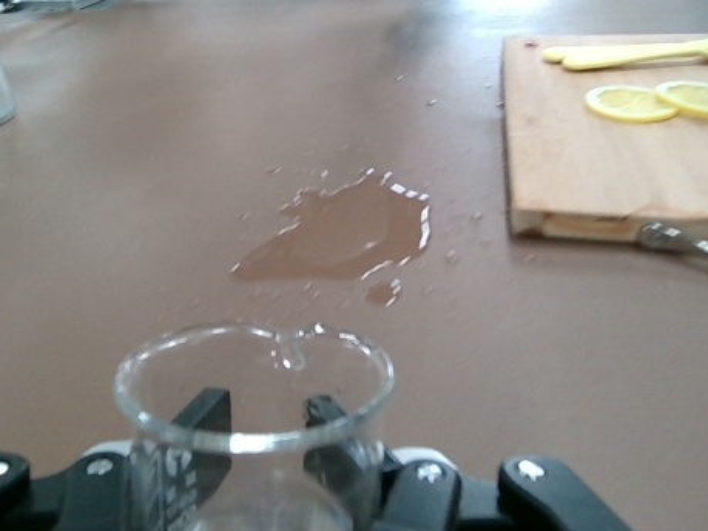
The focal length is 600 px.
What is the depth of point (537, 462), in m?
0.104
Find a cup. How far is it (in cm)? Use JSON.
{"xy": [258, 451], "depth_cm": 10.2}
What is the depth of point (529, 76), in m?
0.474
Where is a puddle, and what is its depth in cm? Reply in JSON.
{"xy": [358, 229], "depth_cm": 33.5}
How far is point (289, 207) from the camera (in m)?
0.363
